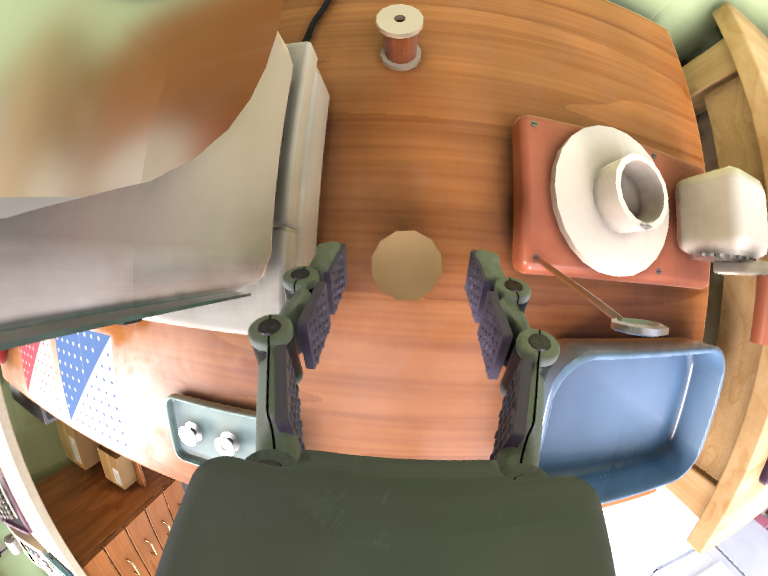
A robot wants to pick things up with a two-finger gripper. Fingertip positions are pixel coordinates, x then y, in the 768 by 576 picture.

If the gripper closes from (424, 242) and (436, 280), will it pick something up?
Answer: No

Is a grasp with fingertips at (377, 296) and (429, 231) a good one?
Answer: Yes

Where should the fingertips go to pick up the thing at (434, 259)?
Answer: [[391, 218], [420, 313]]

